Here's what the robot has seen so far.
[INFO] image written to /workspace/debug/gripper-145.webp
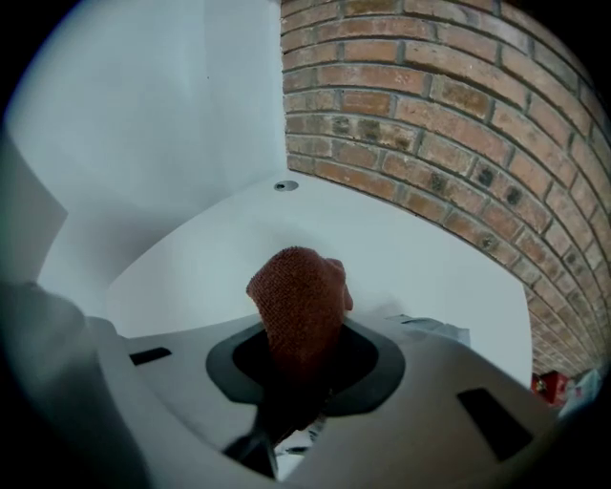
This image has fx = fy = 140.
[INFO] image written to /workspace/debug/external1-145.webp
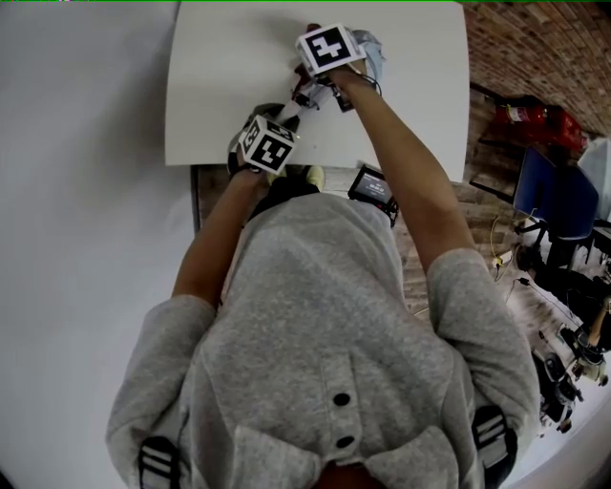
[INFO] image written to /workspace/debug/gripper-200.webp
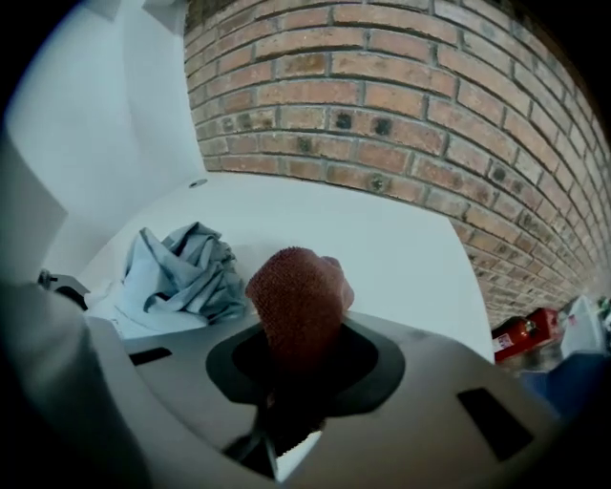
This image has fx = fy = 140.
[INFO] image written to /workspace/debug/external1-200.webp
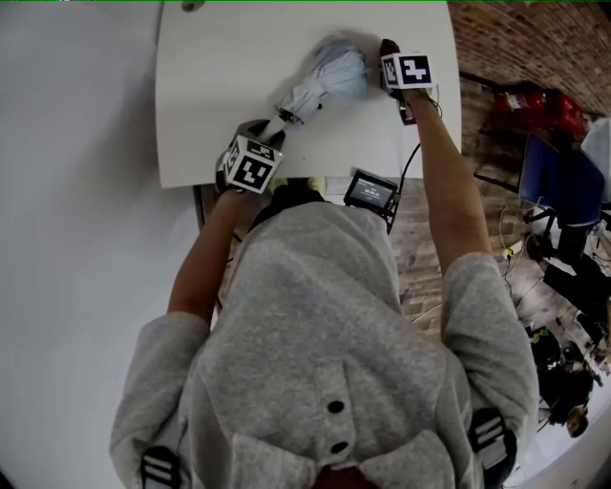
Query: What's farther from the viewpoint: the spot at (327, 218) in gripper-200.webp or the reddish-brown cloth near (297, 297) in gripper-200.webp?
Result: the spot at (327, 218) in gripper-200.webp
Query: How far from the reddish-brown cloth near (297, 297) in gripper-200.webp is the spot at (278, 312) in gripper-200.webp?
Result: 1.2 cm
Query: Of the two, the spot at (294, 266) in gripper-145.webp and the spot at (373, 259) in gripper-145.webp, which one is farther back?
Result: the spot at (373, 259) in gripper-145.webp
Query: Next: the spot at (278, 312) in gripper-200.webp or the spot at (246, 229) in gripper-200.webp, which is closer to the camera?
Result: the spot at (278, 312) in gripper-200.webp
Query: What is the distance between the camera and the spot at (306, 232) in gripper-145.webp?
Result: 26.9 cm
